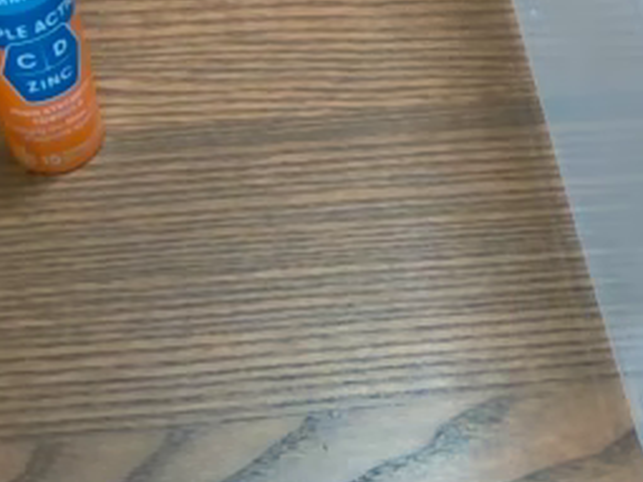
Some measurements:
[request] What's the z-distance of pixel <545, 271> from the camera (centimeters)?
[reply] Roughly 22 cm
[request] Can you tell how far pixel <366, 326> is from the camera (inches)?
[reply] Roughly 8 in
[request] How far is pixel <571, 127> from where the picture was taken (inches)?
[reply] Roughly 10 in
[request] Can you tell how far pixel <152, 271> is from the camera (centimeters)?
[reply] Roughly 21 cm
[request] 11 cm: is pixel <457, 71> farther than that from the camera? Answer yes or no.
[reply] Yes
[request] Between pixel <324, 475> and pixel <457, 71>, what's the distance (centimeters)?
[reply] Roughly 13 cm
